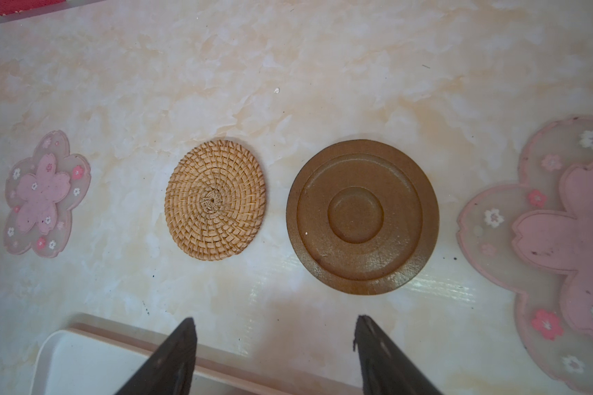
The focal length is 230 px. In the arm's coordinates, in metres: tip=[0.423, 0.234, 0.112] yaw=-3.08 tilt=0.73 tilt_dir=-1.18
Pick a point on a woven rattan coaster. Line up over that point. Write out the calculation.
Woven rattan coaster: pixel (215, 190)
Spot straight below the gripper: (308, 297)
Gap right in the picture ≈ -0.084 m
Gap up in the picture ≈ 0.086 m
Picture right, in the arm's axes = (cos(yaw), sin(yaw)) = (cos(-3.08), sin(-3.08)) = (-0.998, -0.062)
Picture up, in the arm's axes = (-sin(yaw), cos(yaw)) = (0.062, -0.998)
Move = gap right · picture right + gap up · picture up = -0.084 · (-0.998, -0.062) + 0.086 · (0.062, -0.998) = (0.089, -0.081) m
Goal = tip + move = (0.423, 0.234) + (0.089, -0.081) = (0.512, 0.153) m
Distance to move = √(0.089² + (-0.081)²) = 0.120 m
Lined up before moving (within 0.02 m)? 0.120 ≥ 0.02, so no
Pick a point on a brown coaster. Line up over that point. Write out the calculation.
Brown coaster: pixel (363, 204)
Spot straight below the gripper: (308, 297)
Gap right in the picture ≈ 0.045 m
Gap up in the picture ≈ 0.065 m
Picture right, in the arm's axes = (cos(yaw), sin(yaw)) = (cos(-3.08), sin(-3.08)) = (-0.998, -0.062)
Picture up, in the arm's axes = (-sin(yaw), cos(yaw)) = (0.062, -0.998)
Move = gap right · picture right + gap up · picture up = 0.045 · (-0.998, -0.062) + 0.065 · (0.062, -0.998) = (-0.041, -0.068) m
Goal = tip + move = (0.423, 0.234) + (-0.041, -0.068) = (0.382, 0.166) m
Distance to move = √((-0.041)² + (-0.068)²) = 0.079 m
Lined up before moving (within 0.02 m)? 0.079 ≥ 0.02, so no
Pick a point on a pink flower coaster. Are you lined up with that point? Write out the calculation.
Pink flower coaster: pixel (48, 181)
Spot straight below the gripper: (308, 297)
Gap right in the picture ≈ -0.331 m
Gap up in the picture ≈ 0.116 m
Picture right, in the arm's axes = (cos(yaw), sin(yaw)) = (cos(-3.08), sin(-3.08)) = (-0.998, -0.062)
Picture up, in the arm's axes = (-sin(yaw), cos(yaw)) = (0.062, -0.998)
Move = gap right · picture right + gap up · picture up = -0.331 · (-0.998, -0.062) + 0.116 · (0.062, -0.998) = (0.338, -0.095) m
Goal = tip + move = (0.423, 0.234) + (0.338, -0.095) = (0.761, 0.139) m
Distance to move = √(0.338² + (-0.095)²) = 0.351 m
Lined up (within 0.02 m)? 0.351 ≥ 0.02, so no
